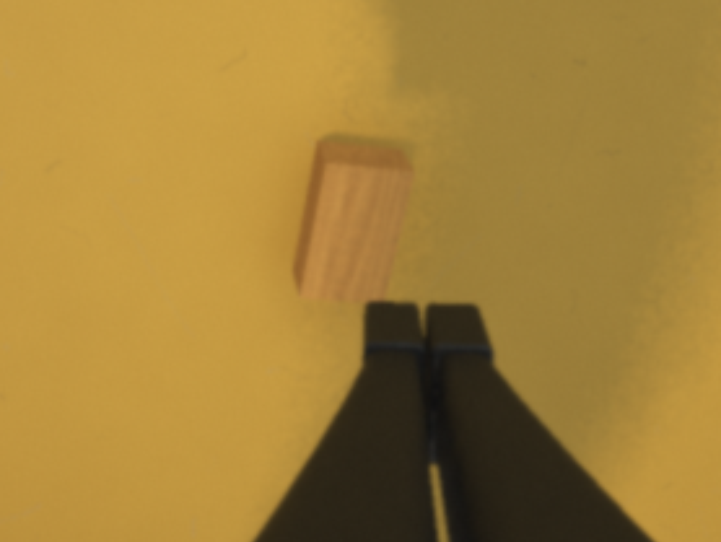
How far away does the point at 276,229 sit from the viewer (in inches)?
11.02

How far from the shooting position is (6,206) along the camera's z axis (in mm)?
261

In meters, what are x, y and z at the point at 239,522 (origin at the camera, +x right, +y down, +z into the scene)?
(-0.039, 0.080, 0.330)

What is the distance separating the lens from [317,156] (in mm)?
266

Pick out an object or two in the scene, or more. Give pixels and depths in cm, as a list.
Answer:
- block (351, 221): 26.6 cm

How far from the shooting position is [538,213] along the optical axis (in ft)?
0.966

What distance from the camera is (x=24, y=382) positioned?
0.946 feet

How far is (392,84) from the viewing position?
265mm

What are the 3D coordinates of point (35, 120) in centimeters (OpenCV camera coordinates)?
(-8.2, -3.8, 25.1)

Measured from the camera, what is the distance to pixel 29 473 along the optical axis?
0.998ft

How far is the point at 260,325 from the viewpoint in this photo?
0.295 metres
